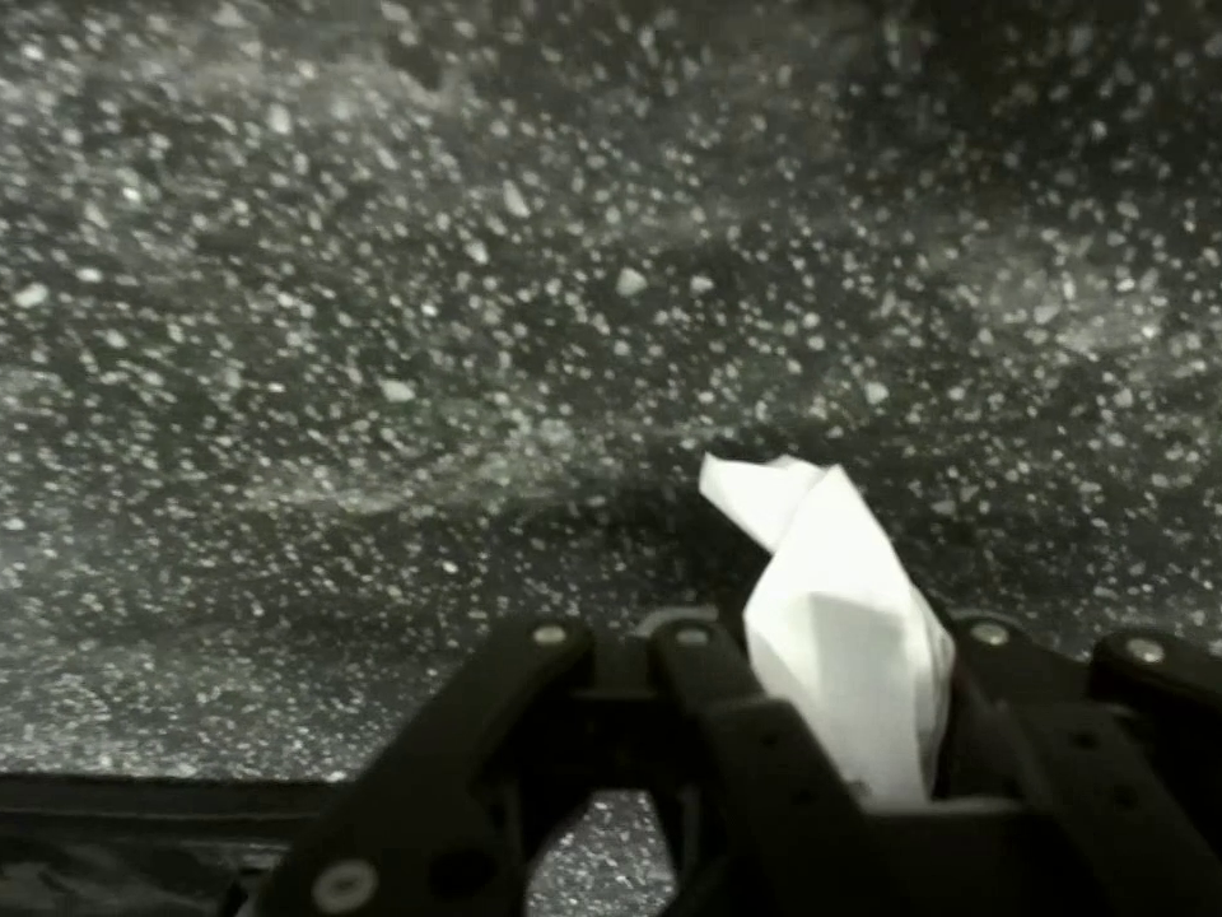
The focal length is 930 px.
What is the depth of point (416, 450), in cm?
17.0
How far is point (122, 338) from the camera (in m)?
0.163
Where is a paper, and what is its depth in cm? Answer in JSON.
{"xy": [852, 647], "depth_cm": 12.5}
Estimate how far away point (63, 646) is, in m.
0.215
